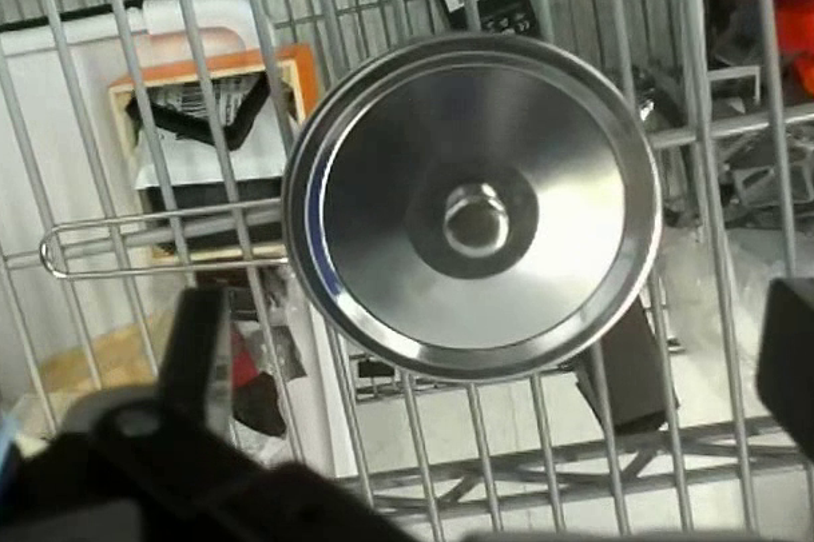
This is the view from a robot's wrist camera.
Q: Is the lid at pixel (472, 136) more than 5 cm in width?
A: yes
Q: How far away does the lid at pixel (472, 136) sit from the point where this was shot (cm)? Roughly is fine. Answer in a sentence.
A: In camera coordinates, the lid at pixel (472, 136) has a depth of 28 cm.
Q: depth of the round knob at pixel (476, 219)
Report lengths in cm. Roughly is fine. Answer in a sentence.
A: In camera coordinates, the round knob at pixel (476, 219) has a depth of 28 cm.
